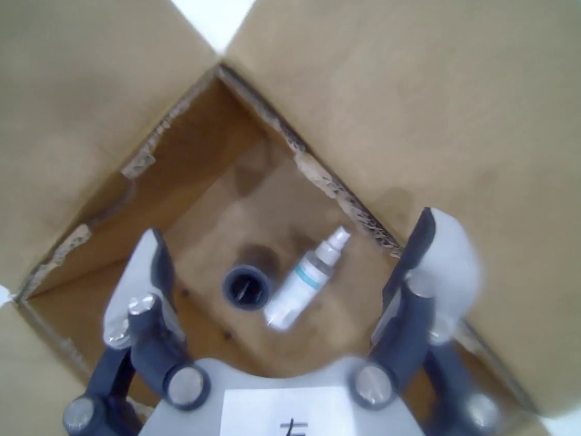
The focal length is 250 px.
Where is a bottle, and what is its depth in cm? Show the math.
Position in the image: (314, 270)
Edges: (269, 325), (346, 230)
Size in the image = sqrt((346 - 269)^2 + (325 - 230)^2) = 122 px
Actual size: about 13.8 cm
Depth = focal length * actual size / size in the image = 250 * 13.8 / 122 = 28.3 cm
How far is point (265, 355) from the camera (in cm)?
33.0
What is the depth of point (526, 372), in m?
0.130
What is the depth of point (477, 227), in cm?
11.6
